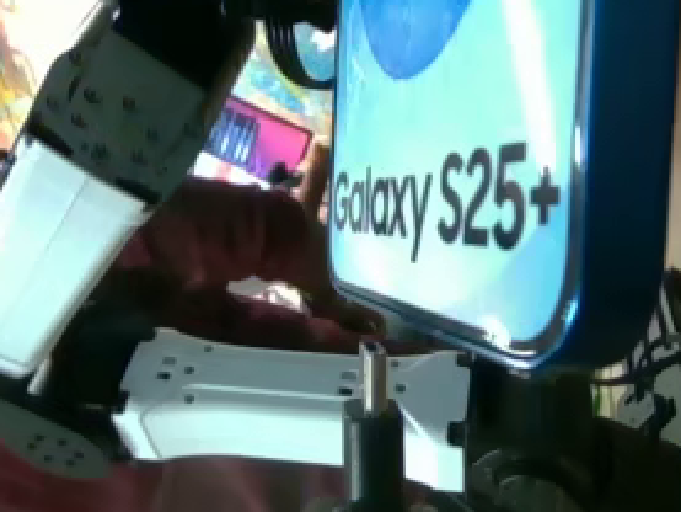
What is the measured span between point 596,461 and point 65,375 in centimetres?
29.6

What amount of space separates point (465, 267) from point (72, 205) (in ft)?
0.940

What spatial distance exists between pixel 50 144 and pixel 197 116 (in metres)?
0.065

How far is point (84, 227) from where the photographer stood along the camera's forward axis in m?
0.342

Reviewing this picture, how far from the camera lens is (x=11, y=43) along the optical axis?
2.687 m

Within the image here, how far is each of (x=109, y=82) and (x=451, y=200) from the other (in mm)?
224

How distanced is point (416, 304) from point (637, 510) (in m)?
0.408

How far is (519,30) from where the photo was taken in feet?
0.206

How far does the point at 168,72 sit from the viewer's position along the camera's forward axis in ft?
0.881

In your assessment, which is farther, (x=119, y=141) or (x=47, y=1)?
(x=47, y=1)

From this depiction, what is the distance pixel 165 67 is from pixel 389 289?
0.198 meters

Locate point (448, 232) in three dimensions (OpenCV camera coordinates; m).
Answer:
(0.010, -0.002, 0.076)

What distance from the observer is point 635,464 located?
0.435m

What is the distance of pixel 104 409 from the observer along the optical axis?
0.447 metres

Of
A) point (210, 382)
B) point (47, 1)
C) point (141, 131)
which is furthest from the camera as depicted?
point (47, 1)

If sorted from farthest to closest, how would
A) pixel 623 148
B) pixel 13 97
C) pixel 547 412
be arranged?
pixel 13 97 > pixel 547 412 > pixel 623 148

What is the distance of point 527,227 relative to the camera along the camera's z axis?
6.1 centimetres

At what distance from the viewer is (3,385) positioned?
42.9cm

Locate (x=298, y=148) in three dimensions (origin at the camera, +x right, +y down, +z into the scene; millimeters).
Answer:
(-127, -340, 2549)

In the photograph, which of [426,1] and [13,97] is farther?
[13,97]

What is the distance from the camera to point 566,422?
1.351 ft

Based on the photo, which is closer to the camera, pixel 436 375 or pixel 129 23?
pixel 129 23

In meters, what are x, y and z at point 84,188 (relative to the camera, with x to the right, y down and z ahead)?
(-0.100, -0.027, 0.321)
